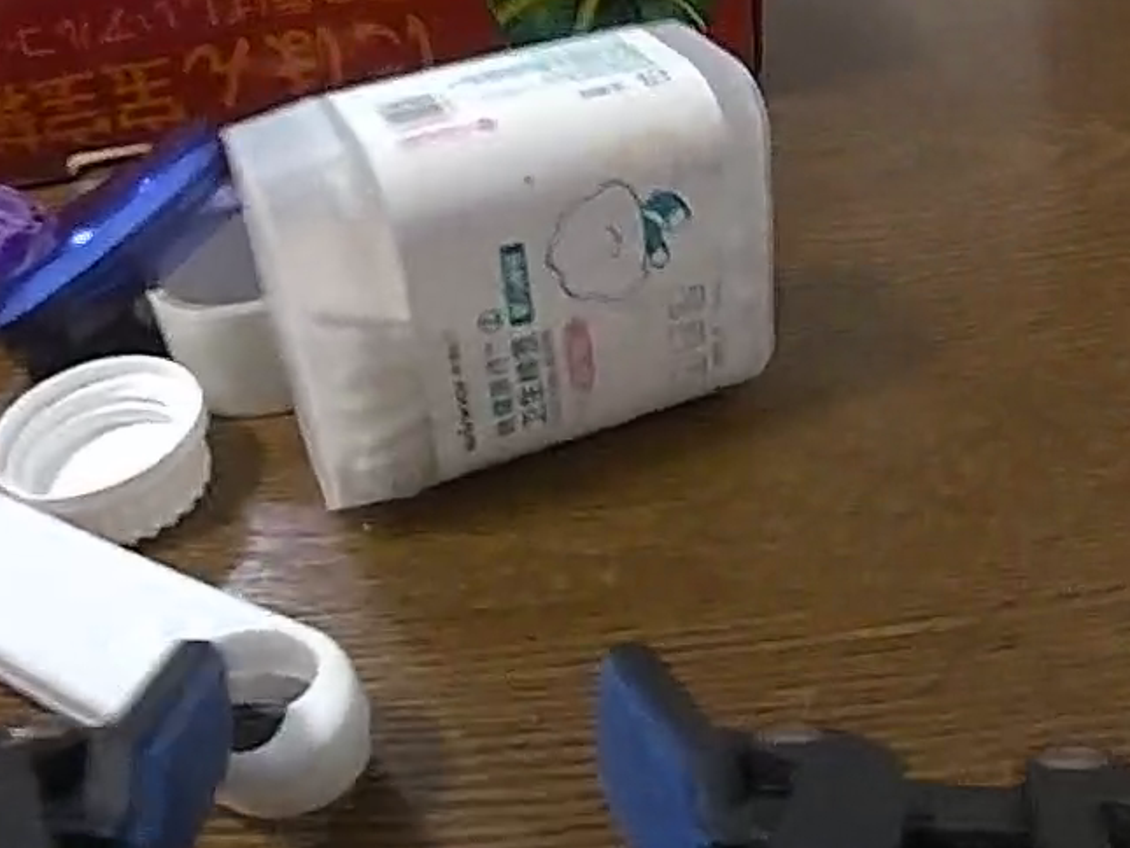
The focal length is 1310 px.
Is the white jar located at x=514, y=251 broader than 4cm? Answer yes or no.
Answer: yes
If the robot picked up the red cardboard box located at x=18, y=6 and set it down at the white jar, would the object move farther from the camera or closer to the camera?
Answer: closer
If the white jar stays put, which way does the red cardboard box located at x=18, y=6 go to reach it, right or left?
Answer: right
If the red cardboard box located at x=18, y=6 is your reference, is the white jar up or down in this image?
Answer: down
